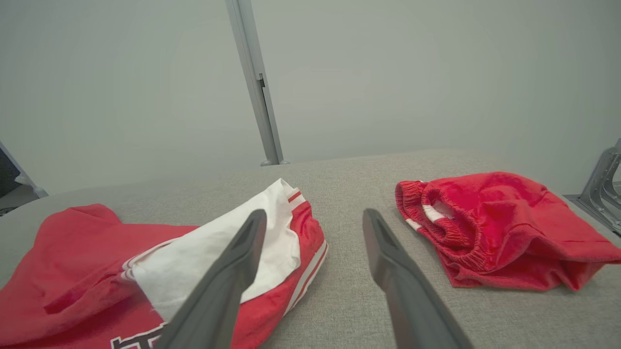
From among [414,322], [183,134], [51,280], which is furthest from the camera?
[183,134]

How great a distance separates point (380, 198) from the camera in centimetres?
32.7

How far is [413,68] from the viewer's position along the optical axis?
2.026 ft

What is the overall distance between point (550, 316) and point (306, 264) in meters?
0.20

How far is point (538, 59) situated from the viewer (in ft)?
1.90

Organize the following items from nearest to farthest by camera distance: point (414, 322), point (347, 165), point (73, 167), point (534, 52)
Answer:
point (414, 322) → point (347, 165) → point (534, 52) → point (73, 167)

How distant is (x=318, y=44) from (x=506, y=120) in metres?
0.57

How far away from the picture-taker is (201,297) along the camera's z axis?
2.53 inches

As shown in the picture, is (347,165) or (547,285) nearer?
(547,285)

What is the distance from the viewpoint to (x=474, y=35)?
0.57 m

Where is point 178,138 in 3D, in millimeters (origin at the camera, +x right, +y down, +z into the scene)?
(-429, -178, 784)

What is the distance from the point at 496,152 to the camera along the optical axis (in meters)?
0.71

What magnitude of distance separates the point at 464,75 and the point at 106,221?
83.0cm

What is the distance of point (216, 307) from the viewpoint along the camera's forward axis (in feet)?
0.21

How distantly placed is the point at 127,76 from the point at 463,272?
0.92m

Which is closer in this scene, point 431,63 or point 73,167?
point 431,63

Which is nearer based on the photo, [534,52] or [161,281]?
[161,281]

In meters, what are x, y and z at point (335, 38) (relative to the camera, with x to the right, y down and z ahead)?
(0.067, -0.389, 0.598)

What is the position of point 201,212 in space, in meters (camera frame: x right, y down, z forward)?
(-0.158, 0.029, 0.348)

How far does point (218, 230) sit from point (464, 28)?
723 mm

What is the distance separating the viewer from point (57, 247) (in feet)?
0.91

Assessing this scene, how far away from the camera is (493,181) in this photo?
260mm

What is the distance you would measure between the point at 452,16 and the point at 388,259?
0.72 meters
